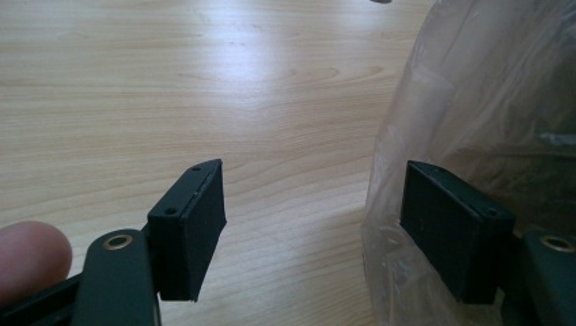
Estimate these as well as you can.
which one is more distant pixel (288, 64) or pixel (15, 169)

pixel (288, 64)

which one is more distant pixel (333, 266) or pixel (117, 128)

pixel (117, 128)

which one is more distant pixel (313, 280) or pixel (151, 156)

pixel (151, 156)

How far away does pixel (72, 87) sit from the point where this was shot?

8 inches

I'd like to know the distance between pixel (15, 169) and pixel (313, 280).

7 inches

Straight-line distance, pixel (117, 128) to pixel (288, 64)?

6 inches

